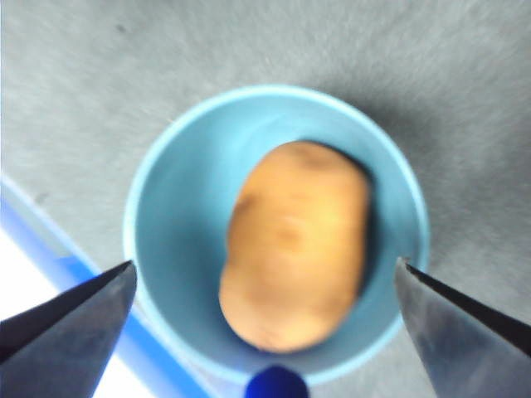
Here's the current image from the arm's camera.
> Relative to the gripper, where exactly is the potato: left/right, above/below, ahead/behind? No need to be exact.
right 9 millimetres, up 2 millimetres, forward 15 millimetres
